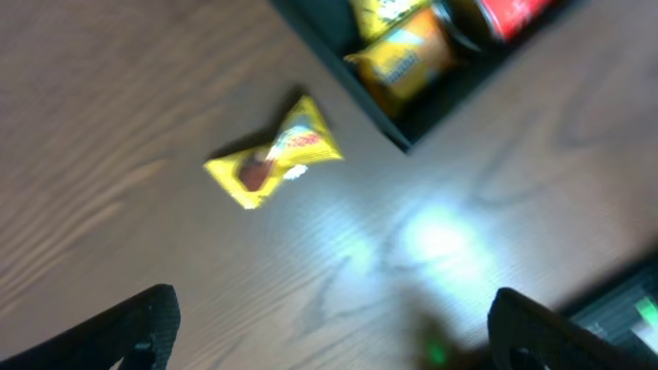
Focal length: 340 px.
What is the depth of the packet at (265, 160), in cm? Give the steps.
True span ≈ 10.2 cm
Edges: (222, 185), (325, 126)
Span in pixels = √((325 − 222)² + (185 − 126)²) = 119 px
Depth = focal length × true span ÷ span in pixels = 340 × 10.2 ÷ 119 = 29.1 cm
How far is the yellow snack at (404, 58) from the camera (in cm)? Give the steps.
True span ≈ 4.8 cm
Edges: (388, 33), (423, 87)
Span in pixels = √((423 − 388)² + (87 − 33)²) = 64 px
Depth = focal length × true span ÷ span in pixels = 340 × 4.8 ÷ 64 = 25.5 cm
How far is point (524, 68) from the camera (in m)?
0.29
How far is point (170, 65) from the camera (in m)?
0.27
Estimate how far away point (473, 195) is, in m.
0.32
